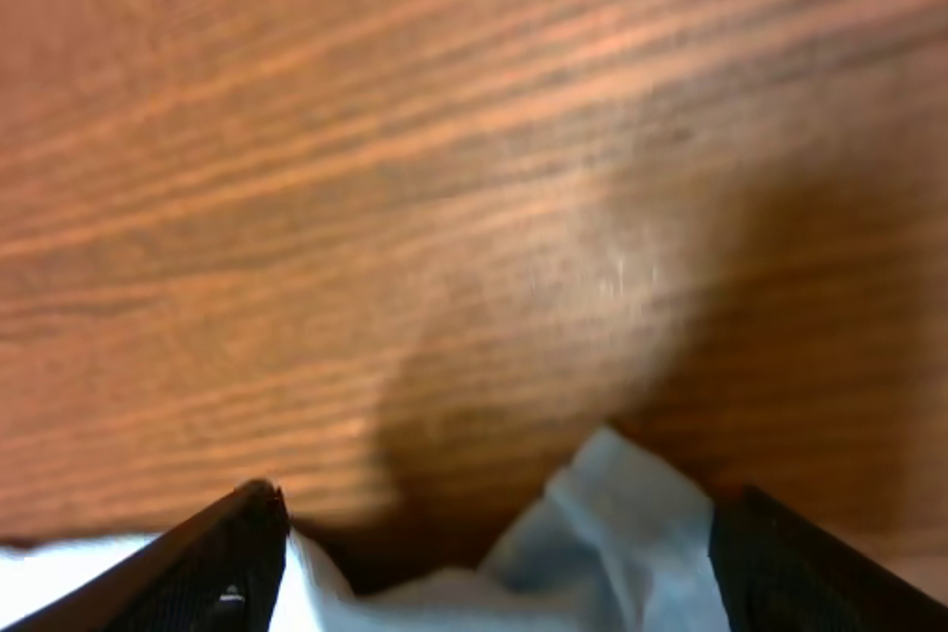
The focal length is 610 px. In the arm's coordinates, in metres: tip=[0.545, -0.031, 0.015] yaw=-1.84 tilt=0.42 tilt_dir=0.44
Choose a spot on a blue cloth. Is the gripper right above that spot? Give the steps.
Blue cloth: at (597, 565)
Spot straight below the gripper: (526, 467)
Gap right in the image ~ 0.014 m
Gap up in the image ~ -0.016 m
Image right, in the arm's axes = (cos(yaw), sin(yaw)) = (cos(-1.84), sin(-1.84)) = (-0.266, -0.964)
Image up, in the arm's axes = (-sin(yaw), cos(yaw)) = (0.964, -0.266)
Move = gap right * image right + gap up * image up = 0.014 * (-0.266, -0.964) + (-0.016) * (0.964, -0.266) = (-0.019, -0.009) m
Goal = tip + move = (0.545, -0.031) + (-0.019, -0.009) = (0.526, -0.040) m
Length of the move = sqrt((-0.019)**2 + (-0.009)**2) = 0.021 m
Lined up (within 0.02 m)? 0.021 >= 0.02, so no
